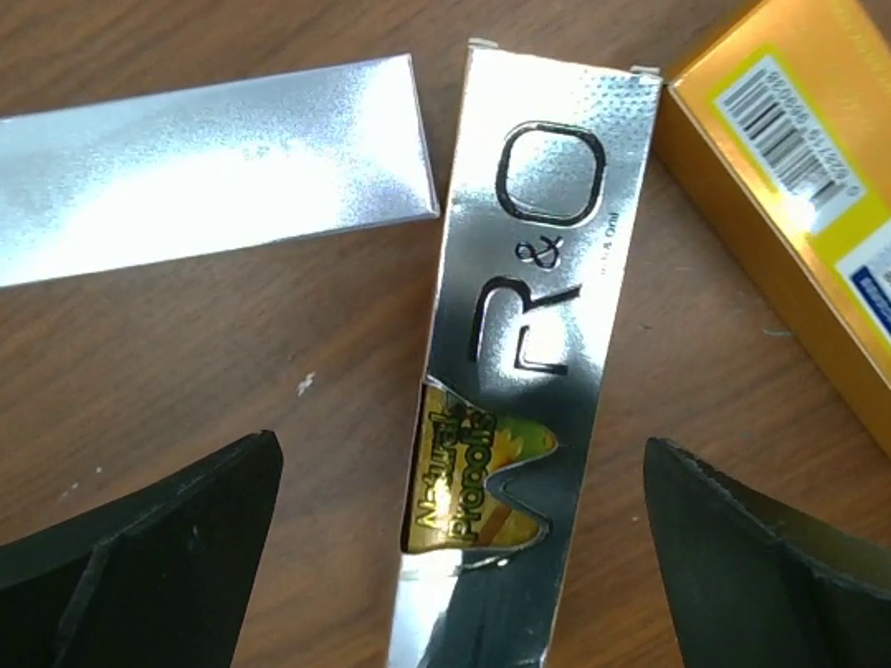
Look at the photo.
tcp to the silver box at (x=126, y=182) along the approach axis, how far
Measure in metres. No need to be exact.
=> 0.05
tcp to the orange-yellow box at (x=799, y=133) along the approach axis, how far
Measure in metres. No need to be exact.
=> 0.06
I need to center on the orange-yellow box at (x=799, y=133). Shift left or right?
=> right
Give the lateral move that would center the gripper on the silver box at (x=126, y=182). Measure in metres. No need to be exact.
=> 0.08 to the left
